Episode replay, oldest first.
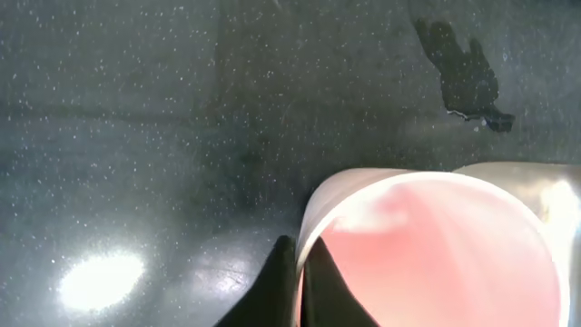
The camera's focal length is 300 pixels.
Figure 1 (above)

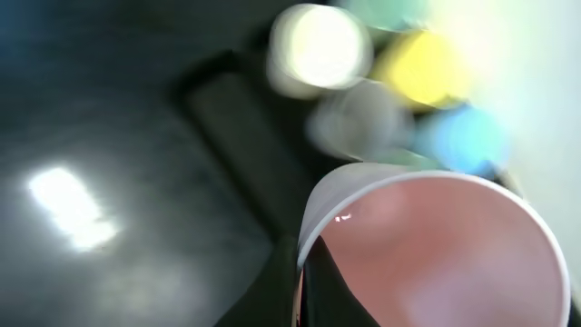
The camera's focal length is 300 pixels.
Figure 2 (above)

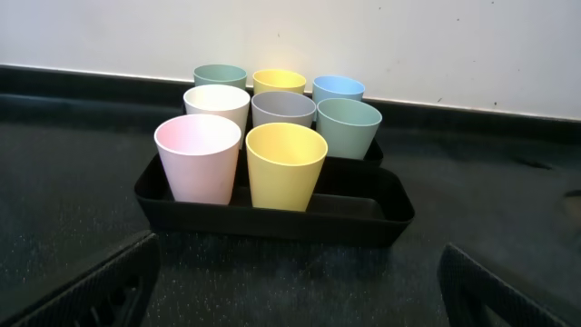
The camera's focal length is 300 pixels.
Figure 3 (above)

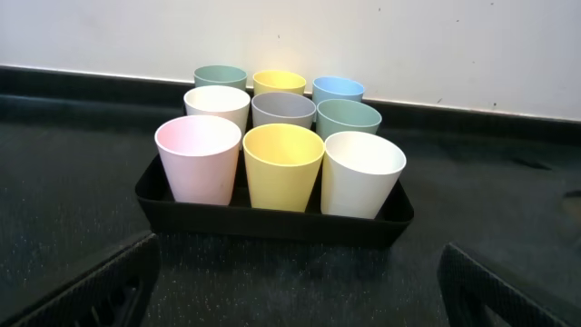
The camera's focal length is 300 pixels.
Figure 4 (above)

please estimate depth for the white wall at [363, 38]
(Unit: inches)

17.2 inches

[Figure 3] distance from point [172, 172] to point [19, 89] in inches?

16.8 inches

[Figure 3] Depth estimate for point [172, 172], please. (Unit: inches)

10.0 inches

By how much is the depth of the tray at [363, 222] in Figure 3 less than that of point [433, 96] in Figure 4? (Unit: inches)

8.8 inches

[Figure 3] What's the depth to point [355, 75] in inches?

18.4 inches

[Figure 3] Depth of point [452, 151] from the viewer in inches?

18.9 inches

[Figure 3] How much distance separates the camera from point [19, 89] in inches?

18.9 inches

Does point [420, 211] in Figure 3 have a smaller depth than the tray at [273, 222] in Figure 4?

no

